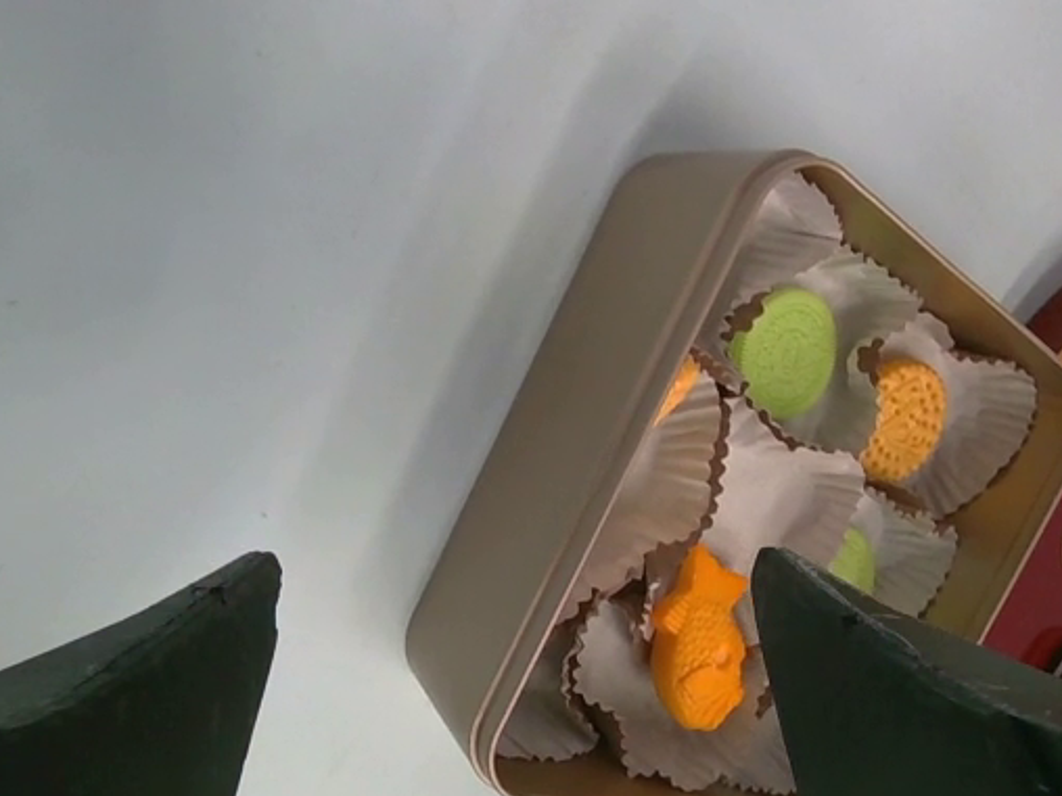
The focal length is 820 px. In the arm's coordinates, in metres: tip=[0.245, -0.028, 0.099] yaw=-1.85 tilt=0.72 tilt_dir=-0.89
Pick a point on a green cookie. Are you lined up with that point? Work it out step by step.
Green cookie: at (782, 354)
Where the gripper would land if lowered straight down: (371, 445)
Gap right in the image ≈ 0.137 m
Gap up in the image ≈ 0.016 m
Image right, in the arm's axes = (cos(yaw), sin(yaw)) = (cos(-1.85), sin(-1.85)) = (-0.276, -0.961)
Image up, in the arm's axes = (-sin(yaw), cos(yaw)) = (0.961, -0.276)
Move = gap right × image right + gap up × image up = 0.137 × (-0.276, -0.961) + 0.016 × (0.961, -0.276) = (-0.022, -0.136) m
Goal = tip + move = (0.245, -0.028) + (-0.022, -0.136) = (0.223, -0.164) m
Length of the move = √((-0.022)² + (-0.136)²) = 0.138 m
Lined up (within 0.02 m)? 0.138 ≥ 0.02, so no
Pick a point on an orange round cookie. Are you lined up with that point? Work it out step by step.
Orange round cookie: at (914, 400)
Where the gripper would land if lowered straight down: (371, 445)
Gap right in the image ≈ 0.201 m
Gap up in the image ≈ -0.006 m (measured in the arm's xy plane; from this camera angle, the point appears above the landing spot)
Image right, in the arm's axes = (cos(yaw), sin(yaw)) = (cos(-1.85), sin(-1.85)) = (-0.276, -0.961)
Image up, in the arm's axes = (-sin(yaw), cos(yaw)) = (0.961, -0.276)
Move = gap right × image right + gap up × image up = 0.201 × (-0.276, -0.961) + (-0.006) × (0.961, -0.276) = (-0.061, -0.192) m
Goal = tip + move = (0.245, -0.028) + (-0.061, -0.192) = (0.184, -0.220) m
Length of the move = √((-0.061)² + (-0.192)²) = 0.201 m
Lined up (within 0.02 m)? 0.201 ≥ 0.02, so no
